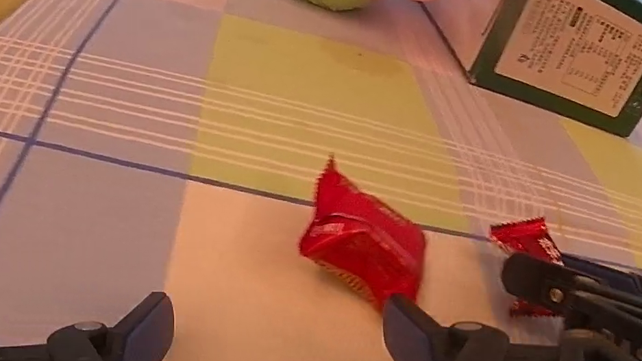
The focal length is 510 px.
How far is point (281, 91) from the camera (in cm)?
30.3
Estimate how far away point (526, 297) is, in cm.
20.2
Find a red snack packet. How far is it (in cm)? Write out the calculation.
Pixel: (356, 238)
Edge pixels: (314, 205), (421, 280)
Apparent span = sqrt((421 - 314)^2 + (280 - 205)^2) = 131 px
True span ≈ 5.2 cm
Distance from the camera = focal length * true span / apparent span = 510 * 5.2 / 131 = 20.2 cm
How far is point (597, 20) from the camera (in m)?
0.351
